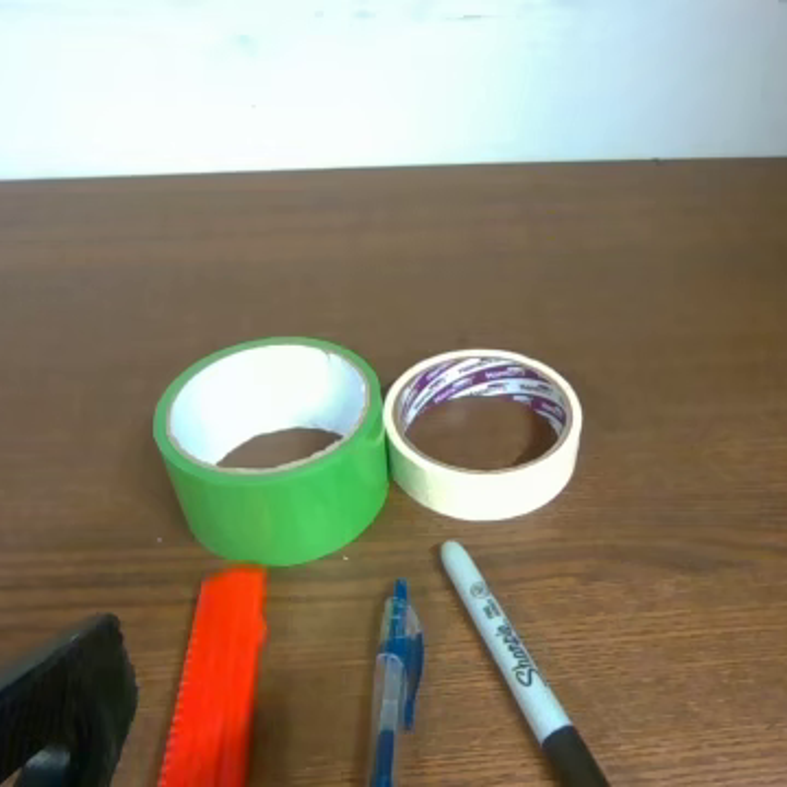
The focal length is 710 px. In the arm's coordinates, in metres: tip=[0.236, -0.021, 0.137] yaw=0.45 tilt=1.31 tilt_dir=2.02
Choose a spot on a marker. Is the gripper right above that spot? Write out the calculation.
Marker: pixel (556, 733)
Going straight down, the gripper lands: below the picture
Error right in the picture ≈ 0.027 m
Error up in the picture ≈ 0.054 m
Picture right, in the arm's axes = (cos(yaw), sin(yaw)) = (cos(0.45), sin(0.45)) = (0.900, 0.435)
Picture up, in the arm's axes = (-sin(yaw), cos(yaw)) = (-0.435, 0.900)
Move = error right · picture right + error up · picture up = 0.027 · (0.900, 0.435) + 0.054 · (-0.435, 0.900) = (0.001, 0.060) m
New position = tip + move = (0.236, -0.021) + (0.001, 0.060) = (0.237, 0.039) m
Distance to move = √(0.001² + 0.060²) = 0.060 m
Lined up (within 0.02 m)? 0.060 ≥ 0.02, so no
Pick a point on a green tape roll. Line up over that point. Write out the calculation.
Green tape roll: pixel (278, 514)
Going straight down, the gripper lands: below the picture
Error right in the picture ≈ -0.072 m
Error up in the picture ≈ 0.122 m
Picture right, in the arm's axes = (cos(yaw), sin(yaw)) = (cos(0.45), sin(0.45)) = (0.900, 0.435)
Picture up, in the arm's axes = (-sin(yaw), cos(yaw)) = (-0.435, 0.900)
Move = error right · picture right + error up · picture up = -0.072 · (0.900, 0.435) + 0.122 · (-0.435, 0.900) = (-0.118, 0.078) m
New position = tip + move = (0.236, -0.021) + (-0.118, 0.078) = (0.118, 0.057) m
Distance to move = √((-0.118)² + 0.078²) = 0.141 m
Lined up before moving (within 0.02 m)? 0.141 ≥ 0.02, so no
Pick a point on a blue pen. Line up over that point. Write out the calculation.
Blue pen: pixel (401, 632)
Going straight down, the gripper lands: below the picture
Error right in the picture ≈ -0.026 m
Error up in the picture ≈ 0.089 m
Picture right, in the arm's axes = (cos(yaw), sin(yaw)) = (cos(0.45), sin(0.45)) = (0.900, 0.435)
Picture up, in the arm's axes = (-sin(yaw), cos(yaw)) = (-0.435, 0.900)
Move = error right · picture right + error up · picture up = -0.026 · (0.900, 0.435) + 0.089 · (-0.435, 0.900) = (-0.062, 0.069) m
New position = tip + move = (0.236, -0.021) + (-0.062, 0.069) = (0.174, 0.048) m
Distance to move = √((-0.062)² + 0.069²) = 0.093 m
Lined up before moving (within 0.02 m)? 0.093 ≥ 0.02, so no
